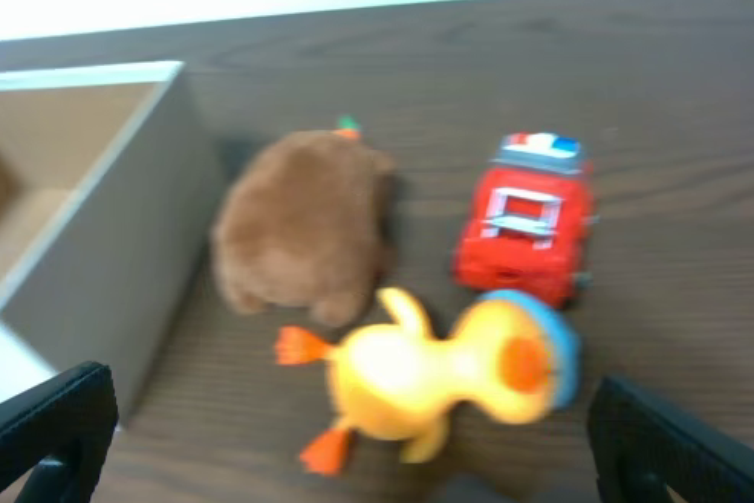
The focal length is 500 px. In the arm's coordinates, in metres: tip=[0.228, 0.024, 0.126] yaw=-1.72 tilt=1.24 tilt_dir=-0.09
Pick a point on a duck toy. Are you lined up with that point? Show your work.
Duck toy: pixel (404, 373)
Spot straight below the gripper: below the image
Error right in the image ≈ 0.008 m
Error up in the image ≈ 0.060 m
Image right, in the arm's axes = (cos(yaw), sin(yaw)) = (cos(-1.72), sin(-1.72)) = (-0.149, -0.989)
Image up, in the arm's axes = (-sin(yaw), cos(yaw)) = (0.989, -0.149)
Move = error right * image right + error up * image up = 0.008 * (-0.149, -0.989) + 0.060 * (0.989, -0.149) = (0.058, -0.017) m
Target = tip + move = (0.228, 0.024) + (0.058, -0.017) = (0.286, 0.007) m
Distance to move = sqrt(0.058^2 + (-0.017)^2) = 0.060 m
Lined up (within 0.02 m)? 0.060 >= 0.02, so no
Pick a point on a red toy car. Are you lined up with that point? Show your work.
Red toy car: pixel (520, 246)
Spot straight below the gripper: below the image
Error right in the image ≈ 0.066 m
Error up in the image ≈ 0.114 m
Image right, in the arm's axes = (cos(yaw), sin(yaw)) = (cos(-1.72), sin(-1.72)) = (-0.149, -0.989)
Image up, in the arm's axes = (-sin(yaw), cos(yaw)) = (0.989, -0.149)
Move = error right * image right + error up * image up = 0.066 * (-0.149, -0.989) + 0.114 * (0.989, -0.149) = (0.103, -0.082) m
Target = tip + move = (0.228, 0.024) + (0.103, -0.082) = (0.331, -0.058) m
Distance to move = sqrt(0.103^2 + (-0.082)^2) = 0.132 m
Lined up (within 0.02 m)? 0.132 >= 0.02, so no
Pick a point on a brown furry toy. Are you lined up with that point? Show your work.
Brown furry toy: pixel (299, 243)
Spot straight below the gripper: below the image
Error right in the image ≈ -0.036 m
Error up in the image ≈ 0.121 m
Image right, in the arm's axes = (cos(yaw), sin(yaw)) = (cos(-1.72), sin(-1.72)) = (-0.149, -0.989)
Image up, in the arm's axes = (-sin(yaw), cos(yaw)) = (0.989, -0.149)
Move = error right * image right + error up * image up = -0.036 * (-0.149, -0.989) + 0.121 * (0.989, -0.149) = (0.125, 0.018) m
Target = tip + move = (0.228, 0.024) + (0.125, 0.018) = (0.353, 0.042) m
Distance to move = sqrt(0.125^2 + 0.018^2) = 0.126 m
Lined up (within 0.02 m)? 0.126 >= 0.02, so no
